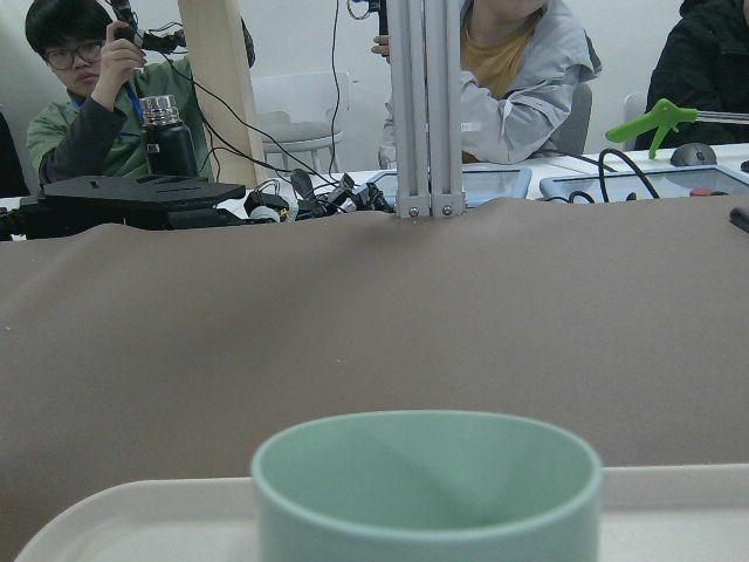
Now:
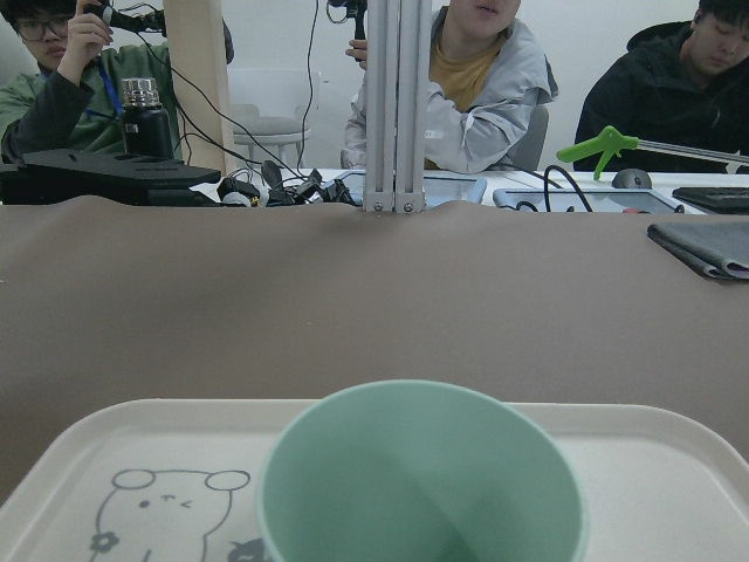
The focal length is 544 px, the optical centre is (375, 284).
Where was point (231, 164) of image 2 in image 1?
[261, 175]
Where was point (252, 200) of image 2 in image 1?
[280, 213]
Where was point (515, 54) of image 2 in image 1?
[552, 31]
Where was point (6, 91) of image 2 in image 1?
[39, 122]
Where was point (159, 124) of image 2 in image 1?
[181, 141]
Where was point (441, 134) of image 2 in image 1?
[478, 124]
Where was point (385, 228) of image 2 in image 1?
[423, 236]
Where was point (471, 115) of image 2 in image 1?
[508, 101]
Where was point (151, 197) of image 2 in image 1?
[172, 220]
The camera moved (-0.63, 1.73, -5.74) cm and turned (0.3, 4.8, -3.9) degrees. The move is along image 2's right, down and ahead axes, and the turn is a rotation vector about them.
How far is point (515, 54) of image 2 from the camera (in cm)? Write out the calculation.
Same point in image 1: (552, 31)
Lens distortion: small
Corrected for the turn = (552, 31) rotated by (-0.3, -4.8, 3.9) degrees = (519, 51)
Parallax in x = 519 - 515 = 4 px, too small to triangulate
Depth by eye ≈ 126.7 cm
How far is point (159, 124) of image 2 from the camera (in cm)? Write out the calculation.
Same point in image 1: (181, 141)
Lens distortion: small
Corrected for the turn = (181, 141) rotated by (-0.3, -4.8, 3.9) degrees = (139, 124)
Parallax in x = 139 - 159 = -20 px
Pixels from centre = 139 - 375 = -236 px
Depth = (focal length · move right - pixels from centre · move ahead) / parallax = (544 · (-0.63) - (-236) · (-5.74)) / (-20) = (-342.72 - 1354.64) / (-20) = -1697.36 / (-20) = 84.9 cm
